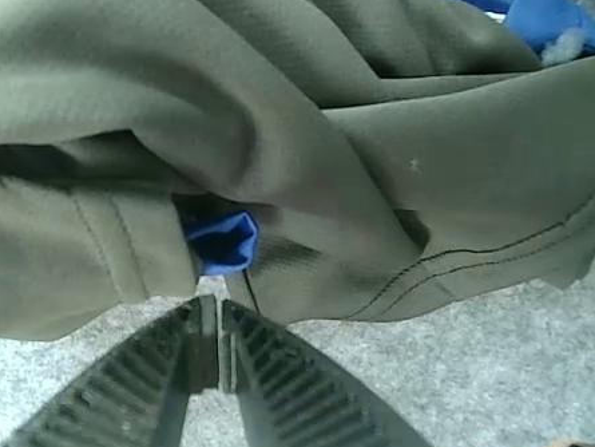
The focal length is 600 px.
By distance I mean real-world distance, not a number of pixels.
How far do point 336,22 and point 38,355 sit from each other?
0.597ft

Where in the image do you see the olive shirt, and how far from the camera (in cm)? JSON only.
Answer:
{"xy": [159, 63], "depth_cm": 10.6}

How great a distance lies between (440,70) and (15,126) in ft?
0.34

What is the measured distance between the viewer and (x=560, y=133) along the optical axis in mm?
151

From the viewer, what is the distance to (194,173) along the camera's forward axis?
126 millimetres

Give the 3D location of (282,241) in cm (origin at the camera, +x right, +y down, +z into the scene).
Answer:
(-0.5, 0.6, 19.0)

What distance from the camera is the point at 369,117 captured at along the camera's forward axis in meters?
0.14

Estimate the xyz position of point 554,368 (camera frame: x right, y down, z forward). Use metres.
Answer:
(0.090, 0.051, 0.223)

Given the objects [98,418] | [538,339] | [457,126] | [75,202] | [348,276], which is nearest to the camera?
[98,418]

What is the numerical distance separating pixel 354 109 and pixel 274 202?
29 millimetres

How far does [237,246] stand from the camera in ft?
0.54

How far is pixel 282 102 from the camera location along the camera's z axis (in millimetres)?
123

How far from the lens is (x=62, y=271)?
12.5 cm

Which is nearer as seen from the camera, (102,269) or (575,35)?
(102,269)

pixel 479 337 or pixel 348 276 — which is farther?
pixel 479 337

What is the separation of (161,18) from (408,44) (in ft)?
0.22

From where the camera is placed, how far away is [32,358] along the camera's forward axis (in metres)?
0.24

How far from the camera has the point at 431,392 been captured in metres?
0.23
